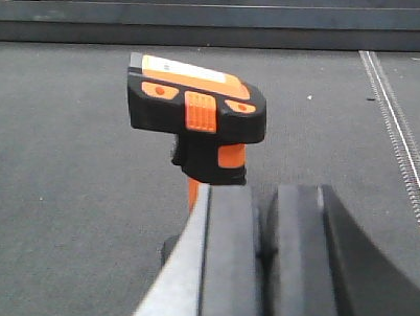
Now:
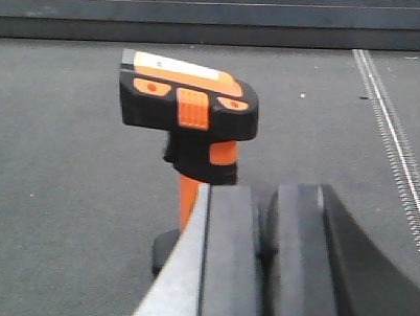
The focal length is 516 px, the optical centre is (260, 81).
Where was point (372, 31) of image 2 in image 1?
[379, 33]
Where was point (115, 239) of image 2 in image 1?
[124, 242]
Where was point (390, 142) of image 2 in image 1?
[398, 144]
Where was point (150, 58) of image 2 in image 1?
[158, 61]
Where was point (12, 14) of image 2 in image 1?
[19, 18]
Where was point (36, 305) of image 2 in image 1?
[46, 308]
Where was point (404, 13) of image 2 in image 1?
[411, 14]
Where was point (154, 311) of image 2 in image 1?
on the gripper
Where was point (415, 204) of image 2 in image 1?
out of view
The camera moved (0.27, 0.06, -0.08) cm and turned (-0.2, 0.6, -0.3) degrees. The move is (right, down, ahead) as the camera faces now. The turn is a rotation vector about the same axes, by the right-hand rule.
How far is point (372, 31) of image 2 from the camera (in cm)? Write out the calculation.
Same point in image 1: (379, 33)
Lens distortion: small
With the camera's turn undone = (379, 33) rotated by (0.2, -0.6, 0.3) degrees = (374, 32)
Shift in x = 374 - 372 = 2 px, too small to triangulate
Depth by eye ≈ 92.9 cm
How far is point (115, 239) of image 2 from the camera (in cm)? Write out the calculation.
Same point in image 1: (124, 242)
Lens distortion: small
With the camera's turn undone = (124, 242) rotated by (0.2, -0.6, 0.3) degrees = (118, 240)
Shift in x = 118 - 115 = 3 px, too small to triangulate
Depth by eye ≈ 46.5 cm
